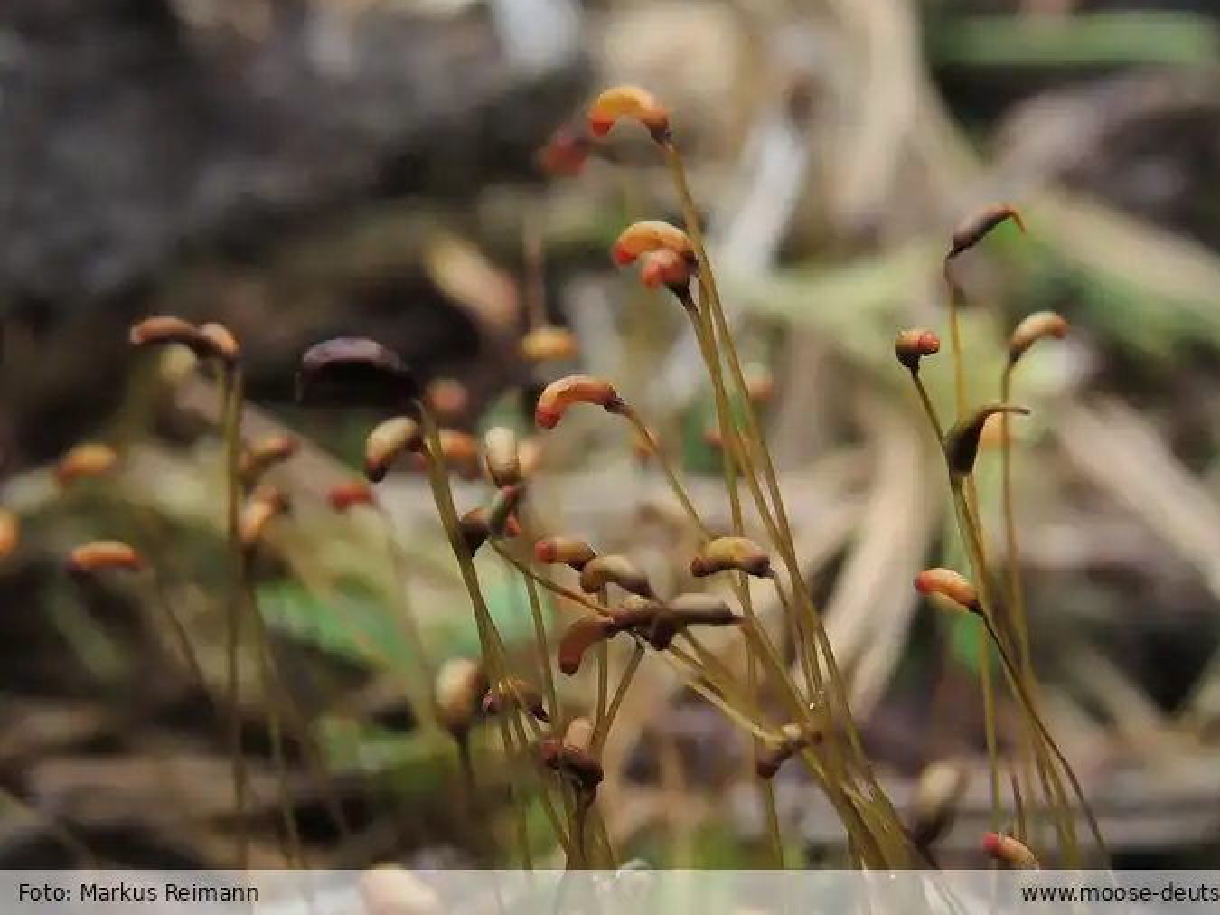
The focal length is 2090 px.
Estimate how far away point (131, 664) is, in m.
0.06
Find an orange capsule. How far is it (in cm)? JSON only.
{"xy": [179, 337], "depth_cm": 4.5}
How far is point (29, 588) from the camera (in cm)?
6.4
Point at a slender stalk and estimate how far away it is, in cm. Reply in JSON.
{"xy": [235, 599], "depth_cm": 5.2}
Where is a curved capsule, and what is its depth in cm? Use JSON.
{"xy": [973, 436], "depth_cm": 4.3}
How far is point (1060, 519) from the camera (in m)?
0.07
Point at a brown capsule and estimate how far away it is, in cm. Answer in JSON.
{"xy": [355, 375], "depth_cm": 4.2}
